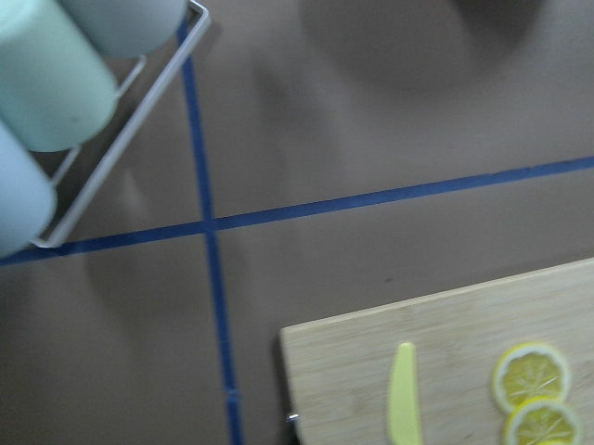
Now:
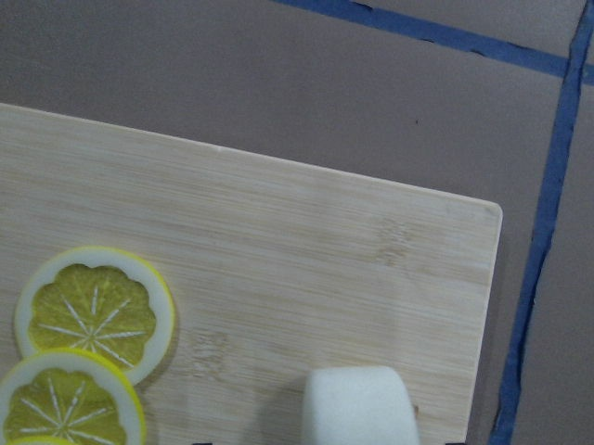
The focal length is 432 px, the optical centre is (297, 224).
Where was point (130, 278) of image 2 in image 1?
[539, 354]
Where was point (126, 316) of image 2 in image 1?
[546, 372]
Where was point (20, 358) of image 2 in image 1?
[505, 414]
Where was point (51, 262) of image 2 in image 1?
[501, 363]
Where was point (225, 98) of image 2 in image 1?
[529, 244]
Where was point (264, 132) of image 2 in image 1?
[556, 252]
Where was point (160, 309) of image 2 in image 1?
[558, 362]
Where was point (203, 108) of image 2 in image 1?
[521, 253]
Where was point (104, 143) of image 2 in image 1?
[493, 295]
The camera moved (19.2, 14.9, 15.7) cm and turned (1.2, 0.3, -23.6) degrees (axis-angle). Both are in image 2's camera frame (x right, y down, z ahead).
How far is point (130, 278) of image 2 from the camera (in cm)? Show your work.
In image 1: (539, 354)
Lens distortion: small
Without the rotation = (539, 354) rotated by (-1.2, -0.3, 23.6) degrees = (464, 450)
Shift in x = 464 - 130 = 334 px
Pixels from centre = 464 - 297 = 167 px
Depth = (focal length * move right - pixels from centre * move ahead) / shift = (432 * 19.2 - 167 * 15.7) / 334 = (8294.4 - 2621.9) / 334 = 5672.5 / 334 = 17.0 cm
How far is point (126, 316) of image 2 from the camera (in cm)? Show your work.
In image 1: (546, 372)
Lens distortion: small
Without the rotation = (546, 372) rotated by (-1.2, -0.3, 23.6) degrees = (463, 469)
Shift in x = 463 - 126 = 337 px
Pixels from centre = 463 - 297 = 166 px
Depth = (focal length * move right - pixels from centre * move ahead) / shift = (432 * 19.2 - 166 * 15.7) / 337 = (8294.4 - 2606.2) / 337 = 5688.2 / 337 = 16.9 cm
